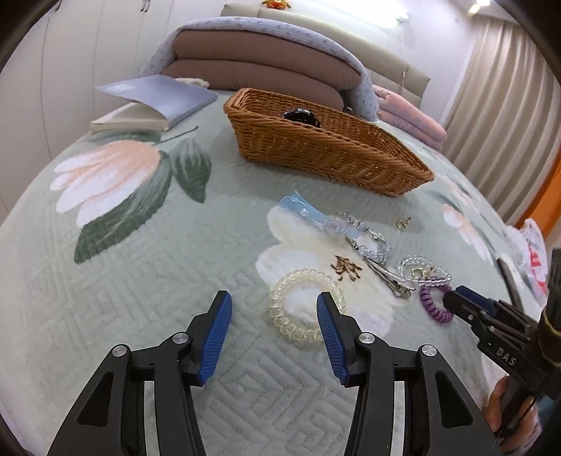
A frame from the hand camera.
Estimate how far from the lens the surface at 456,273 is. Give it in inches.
From the lens, the surface at 456,273 is about 8.2 inches away.
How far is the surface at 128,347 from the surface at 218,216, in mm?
Taking depth into account, the surface at 128,347 and the surface at 218,216 are 125 millimeters apart.
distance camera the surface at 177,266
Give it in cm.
The camera sees the surface at 177,266 at a depth of 13.1 centimeters.
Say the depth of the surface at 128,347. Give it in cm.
The depth of the surface at 128,347 is 6.3 centimeters.
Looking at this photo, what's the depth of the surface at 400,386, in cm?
The z-distance from the camera to the surface at 400,386 is 10.6 centimeters.
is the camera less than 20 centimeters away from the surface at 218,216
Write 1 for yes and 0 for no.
1
